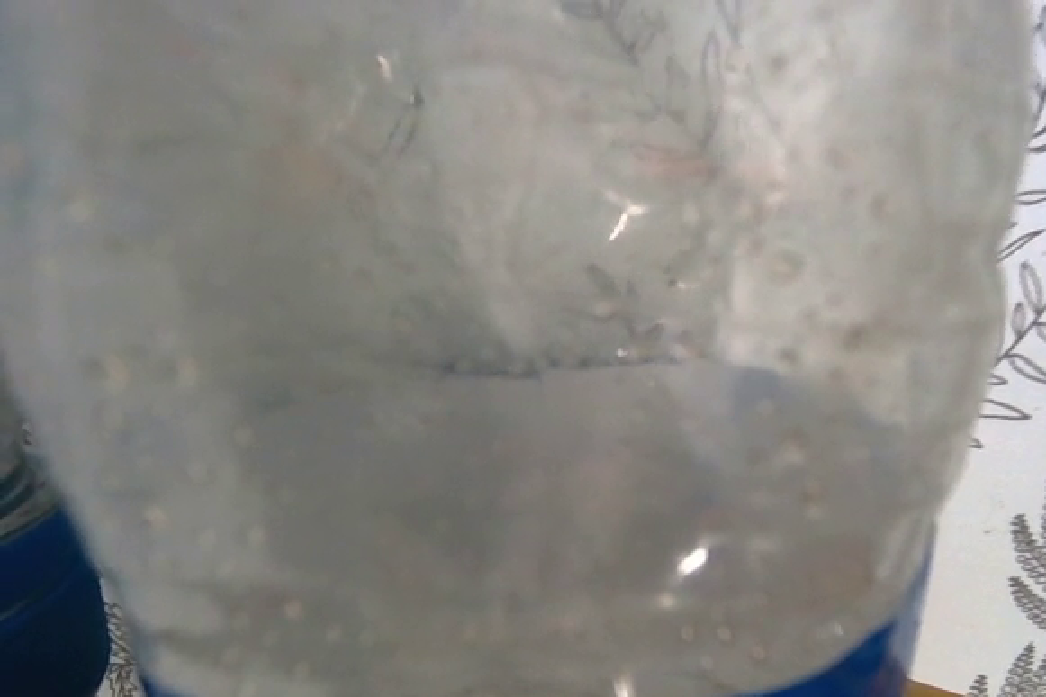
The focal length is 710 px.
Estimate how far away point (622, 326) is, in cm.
8.0
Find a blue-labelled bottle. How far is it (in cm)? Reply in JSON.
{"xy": [501, 362], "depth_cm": 7.9}
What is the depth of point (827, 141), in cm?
7.5
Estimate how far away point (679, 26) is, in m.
0.071
